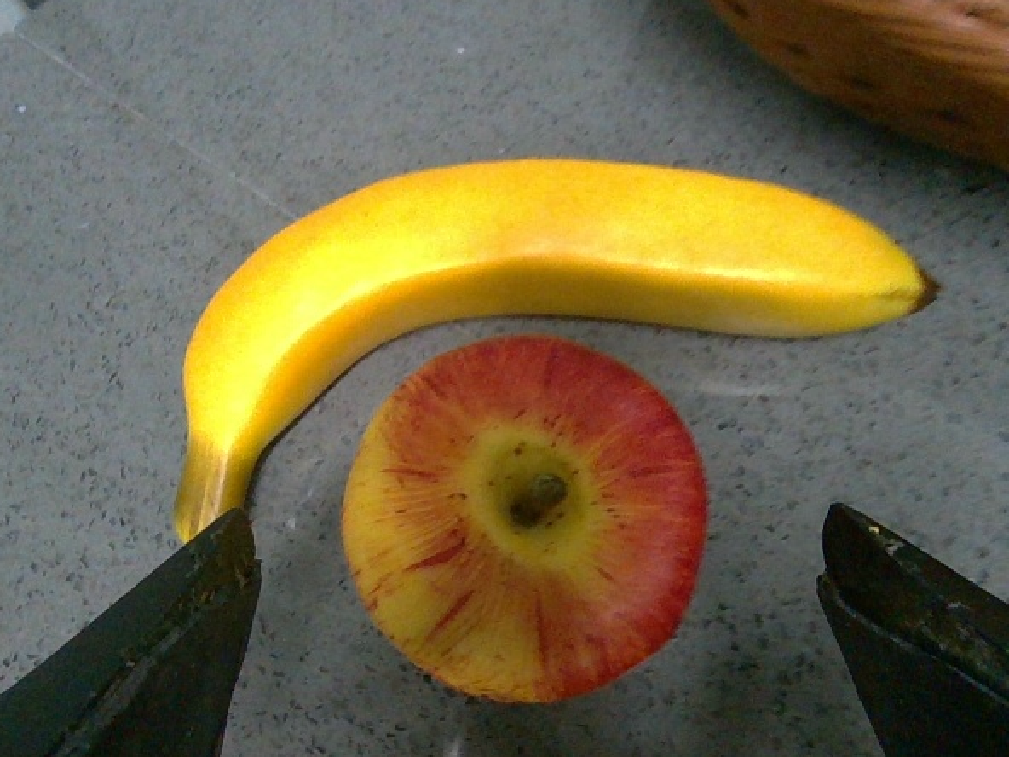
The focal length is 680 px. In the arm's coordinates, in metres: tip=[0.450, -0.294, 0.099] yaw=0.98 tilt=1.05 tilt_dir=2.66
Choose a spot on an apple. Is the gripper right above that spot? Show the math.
Apple: at (524, 517)
Spot straight below the gripper: (528, 538)
Gap right in the image ≈ -0.001 m
Gap up in the image ≈ 0.004 m
Image right, in the arm's axes = (cos(yaw), sin(yaw)) = (cos(0.98), sin(0.98)) = (0.557, 0.830)
Image up, in the arm's axes = (-sin(yaw), cos(yaw)) = (-0.830, 0.557)
Move = gap right × image right + gap up × image up = -0.001 × (0.557, 0.830) + 0.004 × (-0.830, 0.557) = (-0.004, 0.001) m
Goal = tip + move = (0.450, -0.294) + (-0.004, 0.001) = (0.446, -0.293) m
Distance to move = √((-0.004)² + 0.001²) = 0.004 m
Lined up (within 0.02 m)? 0.004 < 0.02, so yes
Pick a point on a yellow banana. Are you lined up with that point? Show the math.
Yellow banana: at (517, 270)
Spot straight below the gripper: (528, 538)
Gap right in the image ≈ -0.002 m
Gap up in the image ≈ 0.073 m
Image right, in the arm's axes = (cos(yaw), sin(yaw)) = (cos(0.98), sin(0.98)) = (0.557, 0.830)
Image up, in the arm's axes = (-sin(yaw), cos(yaw)) = (-0.830, 0.557)
Move = gap right × image right + gap up × image up = -0.002 × (0.557, 0.830) + 0.073 × (-0.830, 0.557) = (-0.062, 0.039) m
Goal = tip + move = (0.450, -0.294) + (-0.062, 0.039) = (0.388, -0.255) m
Distance to move = √((-0.062)² + 0.039²) = 0.073 m
Lined up (within 0.02 m)? 0.073 ≥ 0.02, so no
